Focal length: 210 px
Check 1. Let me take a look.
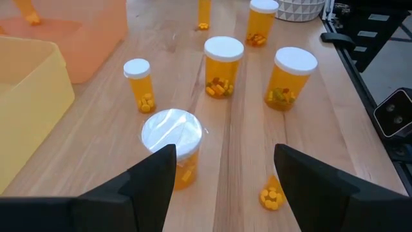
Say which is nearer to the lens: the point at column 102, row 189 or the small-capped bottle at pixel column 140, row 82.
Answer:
point at column 102, row 189
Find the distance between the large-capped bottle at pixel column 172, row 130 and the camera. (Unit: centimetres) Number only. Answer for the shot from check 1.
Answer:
15.4
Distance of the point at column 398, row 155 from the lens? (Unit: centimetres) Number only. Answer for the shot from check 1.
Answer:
22.4
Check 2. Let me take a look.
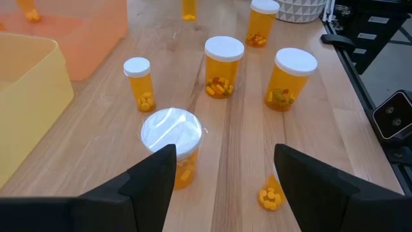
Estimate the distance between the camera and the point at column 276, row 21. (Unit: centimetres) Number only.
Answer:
43.5
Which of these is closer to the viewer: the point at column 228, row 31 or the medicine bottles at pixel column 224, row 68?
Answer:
medicine bottles at pixel column 224, row 68
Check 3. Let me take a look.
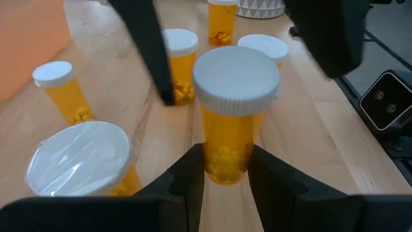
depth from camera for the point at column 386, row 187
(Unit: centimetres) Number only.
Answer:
16.2
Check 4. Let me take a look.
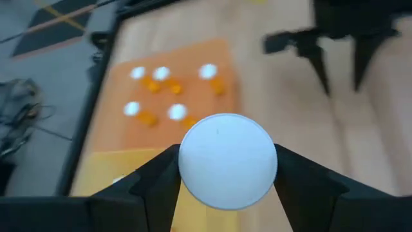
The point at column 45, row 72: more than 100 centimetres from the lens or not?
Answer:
yes
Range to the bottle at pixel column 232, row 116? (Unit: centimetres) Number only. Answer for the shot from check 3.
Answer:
5.9
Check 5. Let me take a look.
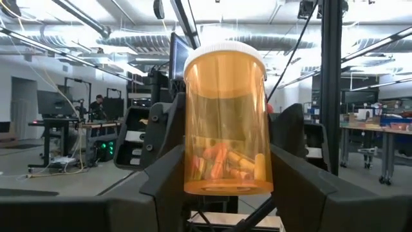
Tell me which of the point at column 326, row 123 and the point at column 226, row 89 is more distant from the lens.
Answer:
point at column 326, row 123
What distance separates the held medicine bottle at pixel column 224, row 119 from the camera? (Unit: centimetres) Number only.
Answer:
8.9
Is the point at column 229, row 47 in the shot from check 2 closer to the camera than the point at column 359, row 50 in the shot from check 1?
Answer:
yes
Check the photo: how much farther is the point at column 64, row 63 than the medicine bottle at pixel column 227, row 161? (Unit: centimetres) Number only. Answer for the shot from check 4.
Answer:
229.2
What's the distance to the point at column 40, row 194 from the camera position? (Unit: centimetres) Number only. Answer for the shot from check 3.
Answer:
8.3
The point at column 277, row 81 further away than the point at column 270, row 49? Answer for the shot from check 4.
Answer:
yes
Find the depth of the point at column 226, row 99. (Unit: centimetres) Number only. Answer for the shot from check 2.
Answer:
27.2
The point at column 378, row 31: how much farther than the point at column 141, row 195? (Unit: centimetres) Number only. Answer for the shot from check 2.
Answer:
47.5
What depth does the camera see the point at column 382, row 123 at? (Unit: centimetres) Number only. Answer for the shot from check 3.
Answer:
19.0
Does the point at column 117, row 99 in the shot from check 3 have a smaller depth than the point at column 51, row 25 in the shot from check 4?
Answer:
yes
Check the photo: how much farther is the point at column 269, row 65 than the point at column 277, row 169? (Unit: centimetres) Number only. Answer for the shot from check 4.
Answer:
26.7
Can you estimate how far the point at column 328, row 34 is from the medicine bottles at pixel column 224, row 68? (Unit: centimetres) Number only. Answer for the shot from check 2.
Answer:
28.0
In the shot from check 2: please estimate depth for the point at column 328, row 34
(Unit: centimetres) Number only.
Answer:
39.1
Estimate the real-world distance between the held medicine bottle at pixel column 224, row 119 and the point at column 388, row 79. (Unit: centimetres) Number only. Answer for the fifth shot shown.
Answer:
632.7
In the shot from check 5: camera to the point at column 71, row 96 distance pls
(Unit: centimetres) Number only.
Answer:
407.4
